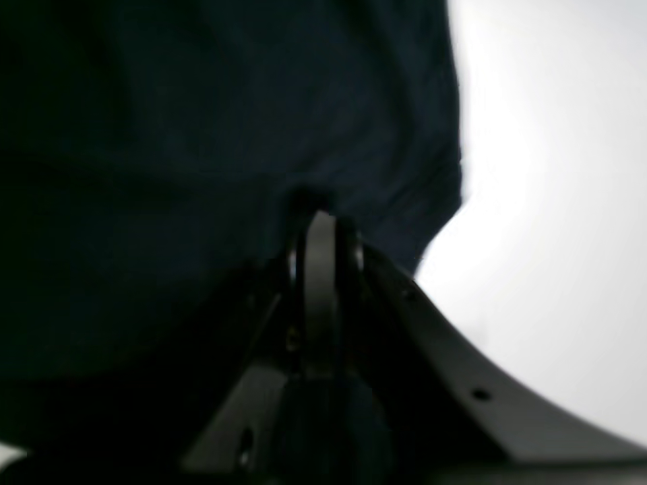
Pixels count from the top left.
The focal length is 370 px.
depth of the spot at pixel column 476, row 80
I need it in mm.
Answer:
227 millimeters
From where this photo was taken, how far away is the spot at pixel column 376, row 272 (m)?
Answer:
0.086 meters
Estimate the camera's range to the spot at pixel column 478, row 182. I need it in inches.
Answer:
8.5 inches
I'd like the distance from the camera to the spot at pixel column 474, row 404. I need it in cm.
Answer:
5.2 centimeters
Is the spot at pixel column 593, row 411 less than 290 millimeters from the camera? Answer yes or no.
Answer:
Yes
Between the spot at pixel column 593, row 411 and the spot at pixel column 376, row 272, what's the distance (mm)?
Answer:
211 millimeters
